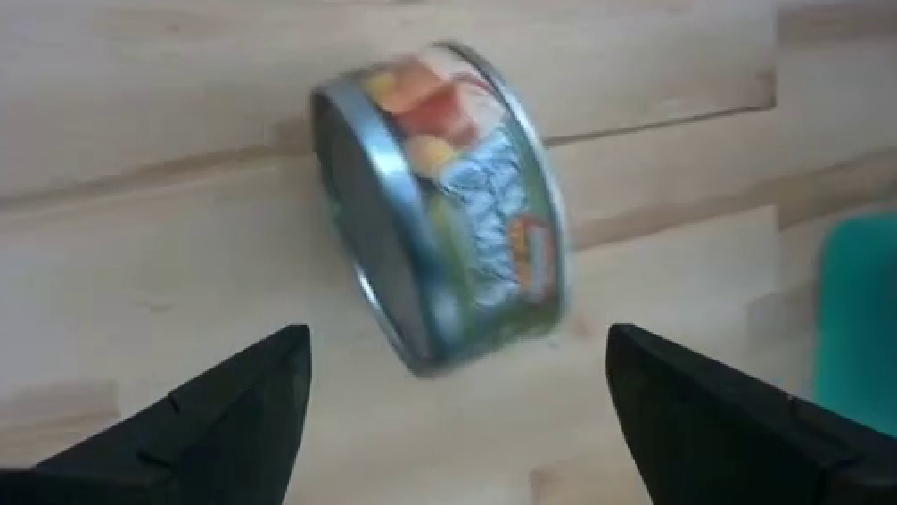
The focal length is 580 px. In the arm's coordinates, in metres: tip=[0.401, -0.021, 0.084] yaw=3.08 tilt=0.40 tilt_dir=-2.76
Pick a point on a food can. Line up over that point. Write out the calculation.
Food can: pixel (443, 206)
Going straight down, the gripper lands at: (430, 320)
Offset right in the image ≈ 0.001 m
Offset up in the image ≈ 0.025 m
Image right, in the arm's axes = (cos(yaw), sin(yaw)) = (cos(3.08), sin(3.08)) = (-0.998, 0.062)
Image up, in the arm's axes = (-sin(yaw), cos(yaw)) = (-0.062, -0.998)
Move = offset right × image right + offset up × image up = 0.001 × (-0.998, 0.062) + 0.025 × (-0.062, -0.998) = (-0.003, -0.025) m
New position = tip + move = (0.401, -0.021) + (-0.003, -0.025) = (0.398, -0.046) m
Distance to move = √((-0.003)² + (-0.025)²) = 0.025 m
Lined up before the move (within 0.02 m)? 0.025 ≥ 0.02, so no
